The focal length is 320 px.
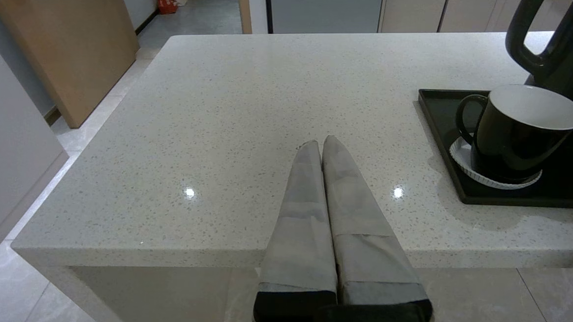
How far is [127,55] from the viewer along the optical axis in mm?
2179

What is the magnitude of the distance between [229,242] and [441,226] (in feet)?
0.76

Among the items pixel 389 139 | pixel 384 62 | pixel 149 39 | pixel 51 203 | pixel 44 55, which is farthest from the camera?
pixel 149 39

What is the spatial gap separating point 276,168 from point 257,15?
149.9 centimetres

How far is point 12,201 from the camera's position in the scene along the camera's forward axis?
116.5 cm

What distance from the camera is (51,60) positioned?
1.46 metres

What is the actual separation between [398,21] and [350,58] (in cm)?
134.8

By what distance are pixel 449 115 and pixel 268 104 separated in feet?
0.94

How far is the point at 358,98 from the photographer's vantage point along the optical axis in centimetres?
54.0

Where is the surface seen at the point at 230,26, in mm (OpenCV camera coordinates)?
(-478, -1146, 2729)

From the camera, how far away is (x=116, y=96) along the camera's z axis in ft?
6.25

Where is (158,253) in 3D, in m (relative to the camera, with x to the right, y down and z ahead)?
(-0.135, 0.098, 0.333)

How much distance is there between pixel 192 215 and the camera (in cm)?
35.7

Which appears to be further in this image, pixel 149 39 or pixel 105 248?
pixel 149 39

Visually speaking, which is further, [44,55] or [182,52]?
[44,55]

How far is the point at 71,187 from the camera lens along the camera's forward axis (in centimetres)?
39.4

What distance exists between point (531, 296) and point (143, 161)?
3.896 feet

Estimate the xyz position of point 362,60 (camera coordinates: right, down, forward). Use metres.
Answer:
(0.153, -0.204, 0.647)

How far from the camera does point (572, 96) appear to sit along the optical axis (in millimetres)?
384

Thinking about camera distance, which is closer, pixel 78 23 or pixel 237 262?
pixel 237 262

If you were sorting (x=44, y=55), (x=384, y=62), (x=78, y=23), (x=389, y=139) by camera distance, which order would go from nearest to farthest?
(x=389, y=139) < (x=384, y=62) < (x=44, y=55) < (x=78, y=23)

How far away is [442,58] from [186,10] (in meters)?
2.96

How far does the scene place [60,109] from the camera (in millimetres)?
1550
